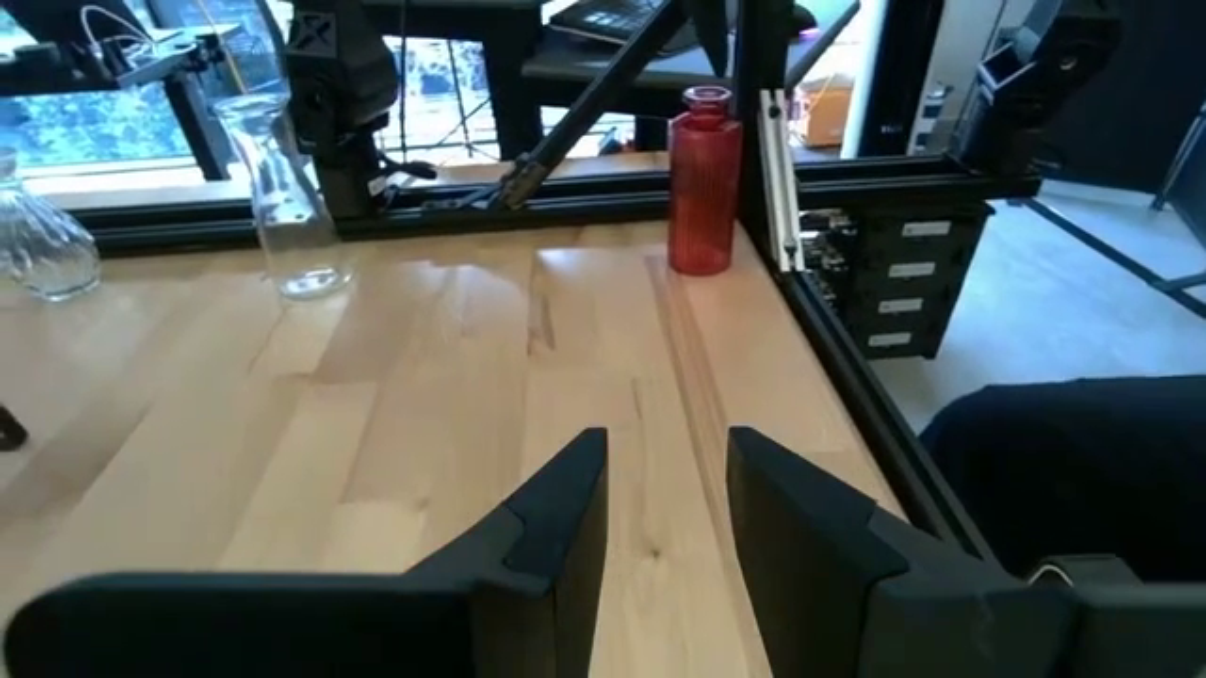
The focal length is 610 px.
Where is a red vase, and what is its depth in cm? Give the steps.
Position in the image: (705, 132)
Opposite edges: (703, 274), (706, 87)
Size in the image = √((706 − 703)² + (274 − 87)²) = 187 px
Actual size ≈ 13.7 cm
Distance from the camera = focal length × actual size ÷ size in the image = 610 × 13.7 ÷ 187 = 44.7 cm
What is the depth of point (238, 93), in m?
2.010
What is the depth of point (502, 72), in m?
0.837
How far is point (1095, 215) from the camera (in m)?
2.405
